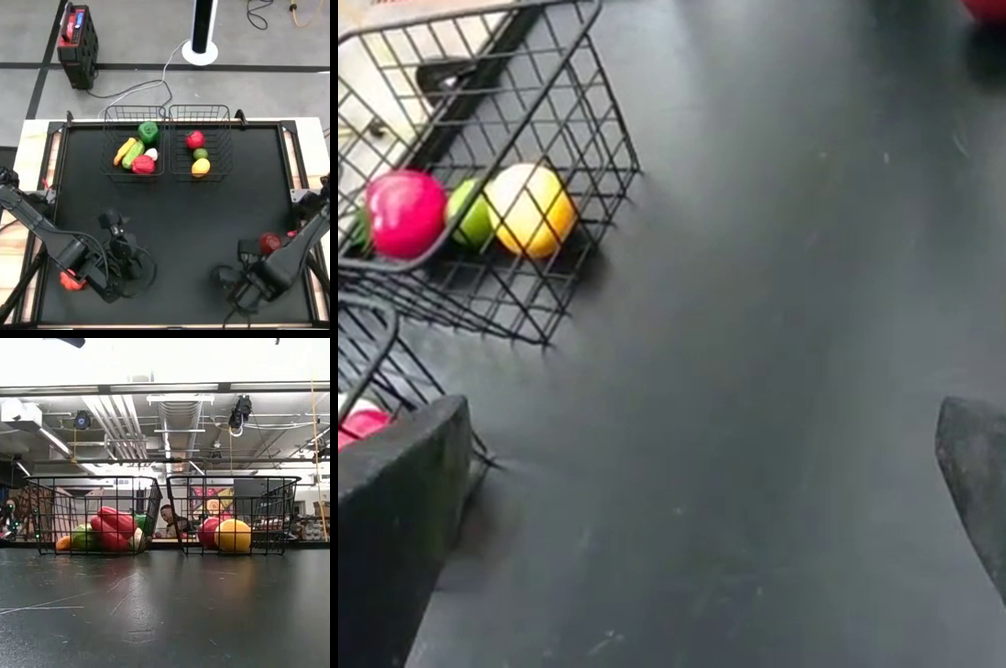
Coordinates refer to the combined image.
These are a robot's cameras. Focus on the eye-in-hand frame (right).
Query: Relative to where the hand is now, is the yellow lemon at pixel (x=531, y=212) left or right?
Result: left
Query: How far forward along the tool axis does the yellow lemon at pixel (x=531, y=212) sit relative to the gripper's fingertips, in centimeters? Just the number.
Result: 33.4
